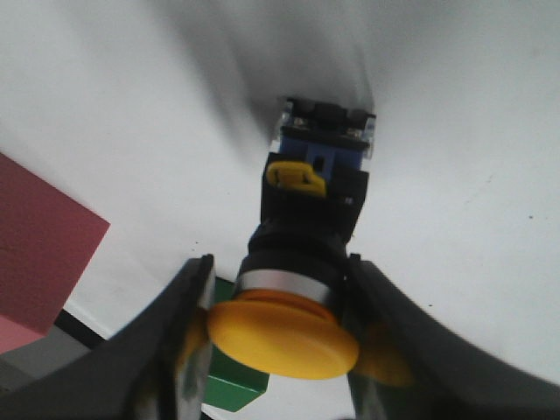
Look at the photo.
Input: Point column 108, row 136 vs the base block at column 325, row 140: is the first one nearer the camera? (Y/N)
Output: N
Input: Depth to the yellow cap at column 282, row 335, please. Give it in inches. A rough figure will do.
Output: 4 in.
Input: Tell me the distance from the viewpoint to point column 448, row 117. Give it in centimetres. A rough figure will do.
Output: Approximately 13 cm.
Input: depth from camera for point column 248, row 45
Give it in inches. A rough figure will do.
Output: Close to 5 in.
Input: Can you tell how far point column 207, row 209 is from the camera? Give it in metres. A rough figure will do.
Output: It's roughly 0.19 m from the lens.
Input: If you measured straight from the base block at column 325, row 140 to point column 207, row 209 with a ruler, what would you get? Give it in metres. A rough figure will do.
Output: Estimated: 0.08 m.
